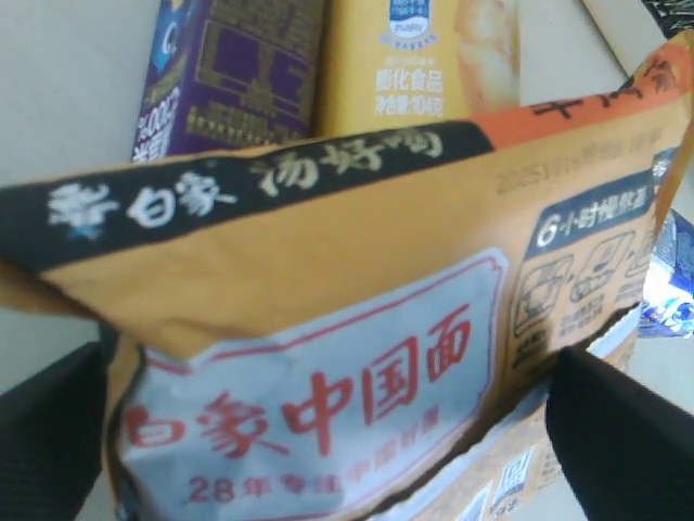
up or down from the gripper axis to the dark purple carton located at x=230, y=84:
up
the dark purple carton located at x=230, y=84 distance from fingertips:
7 centimetres
